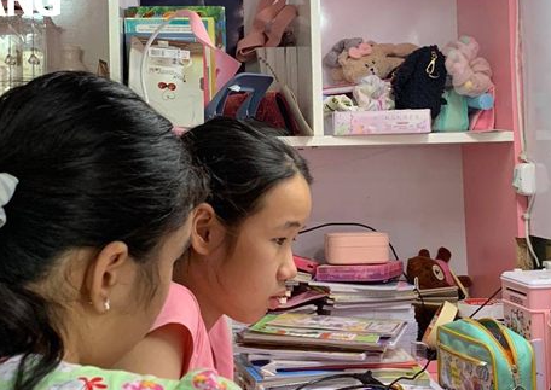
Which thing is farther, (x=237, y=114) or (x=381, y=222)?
(x=381, y=222)

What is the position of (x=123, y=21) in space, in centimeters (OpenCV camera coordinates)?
(-32, -36, 163)

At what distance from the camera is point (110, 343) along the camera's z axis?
67 centimetres

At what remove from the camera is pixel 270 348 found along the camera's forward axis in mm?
1438

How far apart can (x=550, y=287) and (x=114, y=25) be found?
0.99 m

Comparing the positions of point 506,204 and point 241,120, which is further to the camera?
point 506,204

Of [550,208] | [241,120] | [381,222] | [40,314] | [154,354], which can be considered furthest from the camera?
[381,222]

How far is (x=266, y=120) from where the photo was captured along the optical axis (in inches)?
64.6

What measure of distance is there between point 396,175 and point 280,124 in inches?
17.3

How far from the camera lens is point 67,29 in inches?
73.1

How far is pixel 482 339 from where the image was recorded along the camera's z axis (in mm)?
1262

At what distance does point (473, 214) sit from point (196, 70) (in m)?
0.78

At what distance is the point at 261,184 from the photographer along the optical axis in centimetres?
113

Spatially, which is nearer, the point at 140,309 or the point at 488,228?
the point at 140,309

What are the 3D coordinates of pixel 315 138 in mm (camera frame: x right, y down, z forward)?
(84, -117, 1598)

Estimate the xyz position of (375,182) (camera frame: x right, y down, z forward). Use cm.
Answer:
(25, -3, 193)

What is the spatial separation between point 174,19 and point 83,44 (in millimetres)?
332

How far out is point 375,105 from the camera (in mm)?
1672

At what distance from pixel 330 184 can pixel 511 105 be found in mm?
479

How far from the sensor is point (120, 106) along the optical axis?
2.15 ft

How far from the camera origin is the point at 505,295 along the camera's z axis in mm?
1452

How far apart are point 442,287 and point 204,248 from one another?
83 cm

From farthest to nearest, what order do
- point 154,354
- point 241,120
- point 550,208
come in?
point 550,208, point 241,120, point 154,354
